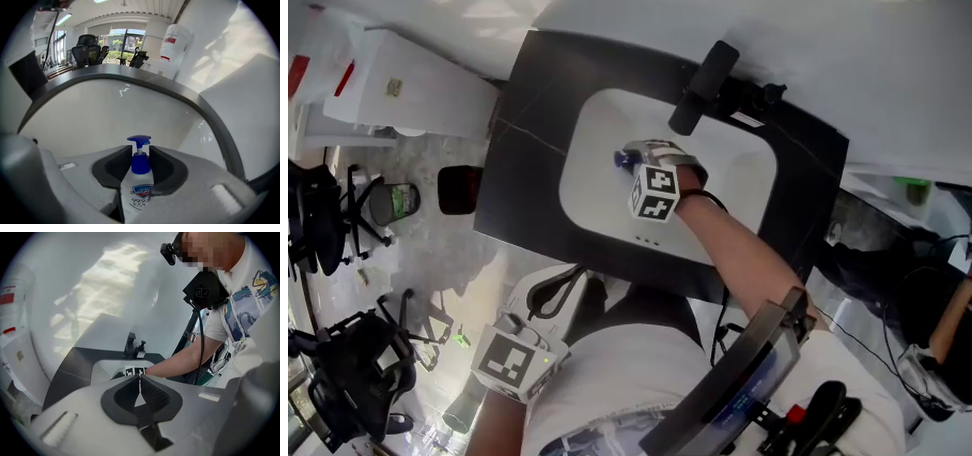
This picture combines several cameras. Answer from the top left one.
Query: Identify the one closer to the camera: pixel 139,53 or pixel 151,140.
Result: pixel 151,140
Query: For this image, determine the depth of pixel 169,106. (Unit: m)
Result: 0.146
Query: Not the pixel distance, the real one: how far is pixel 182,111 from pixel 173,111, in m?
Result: 0.023
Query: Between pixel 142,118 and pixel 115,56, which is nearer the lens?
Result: pixel 142,118
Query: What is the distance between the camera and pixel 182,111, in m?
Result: 0.144
